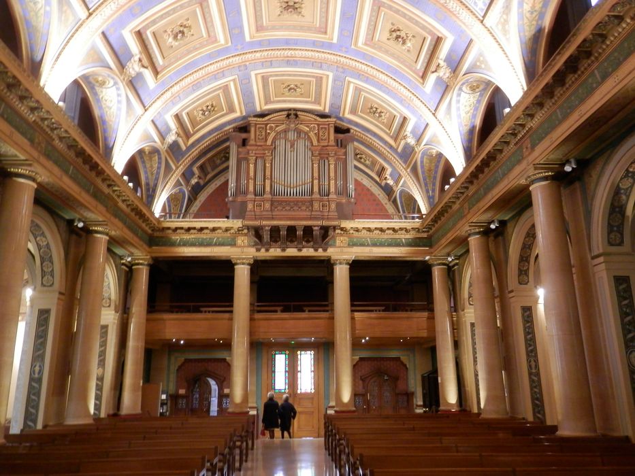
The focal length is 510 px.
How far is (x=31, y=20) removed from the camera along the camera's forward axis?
9.37 meters

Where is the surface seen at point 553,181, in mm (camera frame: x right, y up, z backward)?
(4373, 1040, -9516)

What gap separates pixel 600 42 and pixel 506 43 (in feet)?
10.8

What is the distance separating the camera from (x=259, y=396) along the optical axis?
18.8 m

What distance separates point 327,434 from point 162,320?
757cm

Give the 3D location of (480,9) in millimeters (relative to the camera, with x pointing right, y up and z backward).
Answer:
(3382, 4742, -10641)

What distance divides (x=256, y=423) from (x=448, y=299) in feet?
23.5

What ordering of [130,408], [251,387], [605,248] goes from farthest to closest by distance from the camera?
[251,387] → [130,408] → [605,248]

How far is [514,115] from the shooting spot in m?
9.64

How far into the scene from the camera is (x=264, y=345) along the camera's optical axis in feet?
63.4

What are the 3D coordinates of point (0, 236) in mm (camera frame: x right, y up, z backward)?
(-5530, 30, -8961)

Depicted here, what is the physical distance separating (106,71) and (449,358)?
12152mm

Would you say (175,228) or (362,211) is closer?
(175,228)

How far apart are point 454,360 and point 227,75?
10904 mm

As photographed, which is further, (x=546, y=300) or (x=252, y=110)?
(x=252, y=110)

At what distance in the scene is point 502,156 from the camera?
10852 mm

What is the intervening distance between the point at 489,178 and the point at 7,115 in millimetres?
9597

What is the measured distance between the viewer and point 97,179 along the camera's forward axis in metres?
12.0

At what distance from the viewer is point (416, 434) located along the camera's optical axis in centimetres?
788

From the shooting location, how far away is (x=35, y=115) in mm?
9094

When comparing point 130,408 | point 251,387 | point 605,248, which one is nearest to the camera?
point 605,248

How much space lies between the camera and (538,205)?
9.56m

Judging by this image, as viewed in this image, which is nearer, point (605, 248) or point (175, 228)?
point (605, 248)
